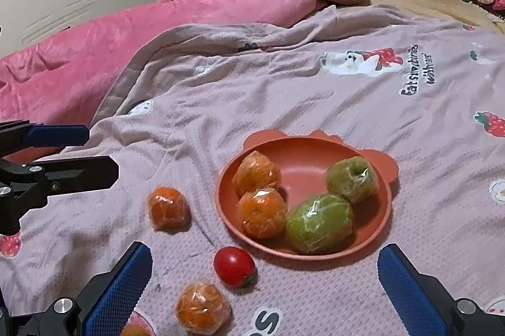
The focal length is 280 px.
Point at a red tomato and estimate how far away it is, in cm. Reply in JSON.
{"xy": [234, 266], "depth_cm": 19.6}
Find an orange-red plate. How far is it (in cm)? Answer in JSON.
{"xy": [304, 167], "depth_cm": 28.0}
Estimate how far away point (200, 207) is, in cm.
26.5
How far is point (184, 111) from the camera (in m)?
0.36
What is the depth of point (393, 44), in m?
0.52
